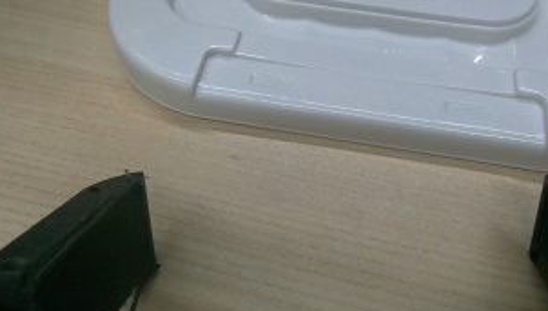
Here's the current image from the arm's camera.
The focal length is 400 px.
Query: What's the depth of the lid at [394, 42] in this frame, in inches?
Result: 4.6
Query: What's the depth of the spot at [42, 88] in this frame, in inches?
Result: 5.0
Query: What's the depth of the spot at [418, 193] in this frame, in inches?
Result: 4.0
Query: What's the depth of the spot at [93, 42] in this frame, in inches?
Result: 5.3
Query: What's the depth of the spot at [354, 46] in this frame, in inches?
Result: 4.6
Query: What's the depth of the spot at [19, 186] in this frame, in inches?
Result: 4.4
